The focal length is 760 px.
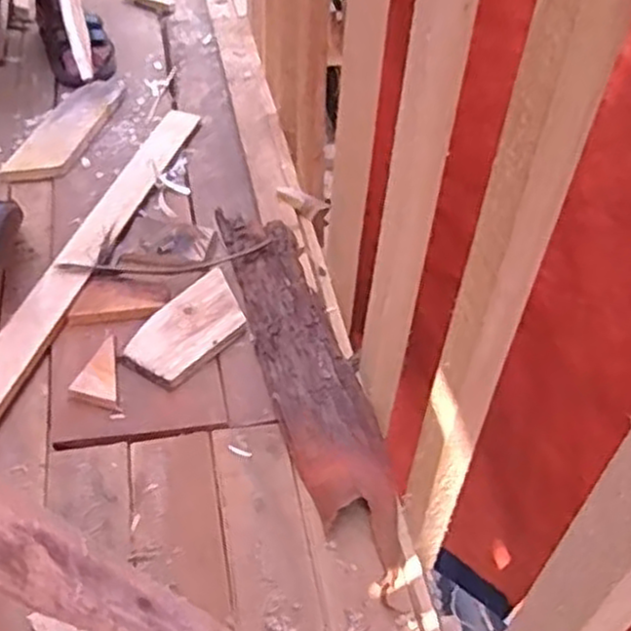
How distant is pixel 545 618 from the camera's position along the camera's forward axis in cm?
46.9

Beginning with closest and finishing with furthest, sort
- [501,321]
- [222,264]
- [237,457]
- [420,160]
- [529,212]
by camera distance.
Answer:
[529,212] → [501,321] → [420,160] → [237,457] → [222,264]

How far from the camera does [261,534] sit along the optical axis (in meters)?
0.749

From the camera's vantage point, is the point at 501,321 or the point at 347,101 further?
the point at 347,101

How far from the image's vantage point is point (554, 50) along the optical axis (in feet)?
1.377

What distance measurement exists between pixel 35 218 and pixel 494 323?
77.7 centimetres

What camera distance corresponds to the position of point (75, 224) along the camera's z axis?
3.517 ft

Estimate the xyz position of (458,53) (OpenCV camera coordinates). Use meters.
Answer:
(0.110, -0.197, 0.621)

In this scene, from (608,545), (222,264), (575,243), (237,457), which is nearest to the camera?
(608,545)

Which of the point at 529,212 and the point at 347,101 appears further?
the point at 347,101

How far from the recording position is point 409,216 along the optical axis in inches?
28.96

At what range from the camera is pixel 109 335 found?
3.013 ft

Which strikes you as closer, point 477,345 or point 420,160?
point 477,345

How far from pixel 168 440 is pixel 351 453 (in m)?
0.206

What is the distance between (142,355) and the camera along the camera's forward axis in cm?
88.3

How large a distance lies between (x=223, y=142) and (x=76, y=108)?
24.3cm

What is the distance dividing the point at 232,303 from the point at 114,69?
2.058ft

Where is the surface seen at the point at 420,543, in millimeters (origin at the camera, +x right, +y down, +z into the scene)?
(105, 228, 736)

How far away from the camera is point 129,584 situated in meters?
0.472

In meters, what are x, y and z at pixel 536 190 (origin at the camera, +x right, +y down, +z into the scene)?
(0.130, -0.071, 0.464)

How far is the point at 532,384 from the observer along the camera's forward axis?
1.023 metres

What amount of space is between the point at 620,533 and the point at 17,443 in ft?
2.114

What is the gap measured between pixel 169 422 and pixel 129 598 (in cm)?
38.5
